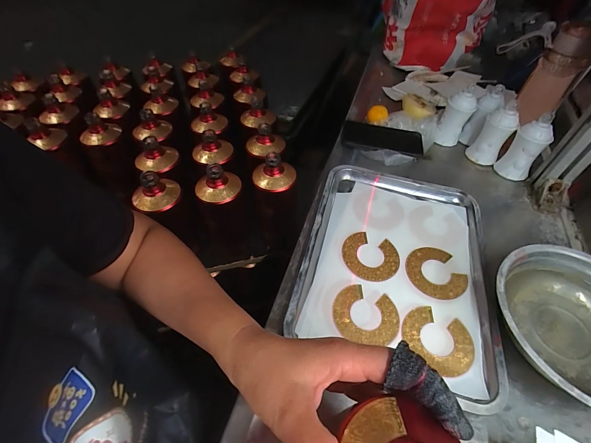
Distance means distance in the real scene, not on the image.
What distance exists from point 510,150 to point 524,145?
27 mm

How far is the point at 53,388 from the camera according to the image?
172 mm

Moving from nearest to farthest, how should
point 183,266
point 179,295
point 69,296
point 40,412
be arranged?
1. point 40,412
2. point 69,296
3. point 179,295
4. point 183,266

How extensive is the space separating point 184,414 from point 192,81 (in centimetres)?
73.3

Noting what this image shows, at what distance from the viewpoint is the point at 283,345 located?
0.21 meters

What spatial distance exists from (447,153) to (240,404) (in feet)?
1.97

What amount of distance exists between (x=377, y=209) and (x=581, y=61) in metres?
0.43

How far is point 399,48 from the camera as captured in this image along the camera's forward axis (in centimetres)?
82.0

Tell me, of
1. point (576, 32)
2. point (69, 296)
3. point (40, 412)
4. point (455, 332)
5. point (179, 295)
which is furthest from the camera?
point (576, 32)

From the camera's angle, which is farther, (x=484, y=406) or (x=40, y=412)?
(x=484, y=406)

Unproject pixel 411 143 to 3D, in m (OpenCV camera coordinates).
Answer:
(0.252, -0.170, 0.644)

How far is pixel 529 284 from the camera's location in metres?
0.42

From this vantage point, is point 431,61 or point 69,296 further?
point 431,61

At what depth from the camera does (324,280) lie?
16.19 inches

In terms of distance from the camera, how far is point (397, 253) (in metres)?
0.45

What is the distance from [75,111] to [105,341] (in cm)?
65.9

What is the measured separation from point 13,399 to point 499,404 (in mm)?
413

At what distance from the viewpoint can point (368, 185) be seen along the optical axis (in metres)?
0.54

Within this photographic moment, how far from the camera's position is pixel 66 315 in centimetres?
20.2

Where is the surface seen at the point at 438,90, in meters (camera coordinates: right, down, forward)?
(0.383, -0.351, 0.795)

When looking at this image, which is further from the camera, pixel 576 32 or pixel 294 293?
pixel 576 32

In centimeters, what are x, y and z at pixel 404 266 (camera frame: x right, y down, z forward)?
(16.0, 6.6, 43.6)

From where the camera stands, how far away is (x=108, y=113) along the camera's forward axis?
655 millimetres
